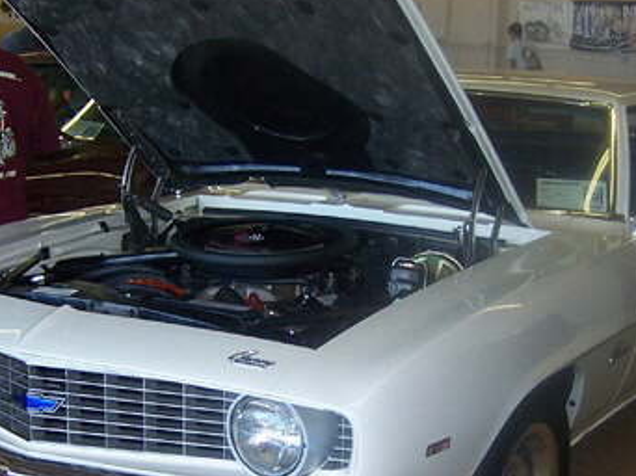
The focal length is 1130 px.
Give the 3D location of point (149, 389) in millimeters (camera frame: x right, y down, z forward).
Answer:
(-366, 329, 2447)

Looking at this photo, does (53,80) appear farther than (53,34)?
Yes

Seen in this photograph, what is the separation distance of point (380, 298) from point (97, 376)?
1.06 metres

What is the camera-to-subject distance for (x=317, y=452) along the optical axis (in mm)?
2302

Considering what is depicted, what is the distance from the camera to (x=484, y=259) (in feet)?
10.7

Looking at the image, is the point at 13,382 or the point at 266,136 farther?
the point at 266,136

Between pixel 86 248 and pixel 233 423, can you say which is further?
pixel 86 248

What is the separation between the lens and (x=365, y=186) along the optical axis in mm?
3614

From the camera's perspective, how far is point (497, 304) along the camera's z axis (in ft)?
8.90

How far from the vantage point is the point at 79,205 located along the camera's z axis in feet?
17.4

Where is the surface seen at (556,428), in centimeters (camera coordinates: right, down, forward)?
(63, 50, 297)

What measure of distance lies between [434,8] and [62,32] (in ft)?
59.4

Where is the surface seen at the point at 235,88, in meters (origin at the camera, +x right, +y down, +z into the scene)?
(-0.25, -0.46, 3.51)

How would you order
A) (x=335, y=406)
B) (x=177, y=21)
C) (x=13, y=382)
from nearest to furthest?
(x=335, y=406)
(x=13, y=382)
(x=177, y=21)

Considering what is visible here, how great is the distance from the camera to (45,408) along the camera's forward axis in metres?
2.57

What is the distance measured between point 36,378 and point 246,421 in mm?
540

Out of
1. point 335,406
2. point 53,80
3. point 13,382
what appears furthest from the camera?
point 53,80

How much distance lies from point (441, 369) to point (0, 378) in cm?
104

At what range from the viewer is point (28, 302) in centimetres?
282

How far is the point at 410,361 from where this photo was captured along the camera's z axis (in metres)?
2.35

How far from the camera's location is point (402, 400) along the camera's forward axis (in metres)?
2.29

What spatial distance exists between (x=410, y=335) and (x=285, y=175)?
57.0 inches

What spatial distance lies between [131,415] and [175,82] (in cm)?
139
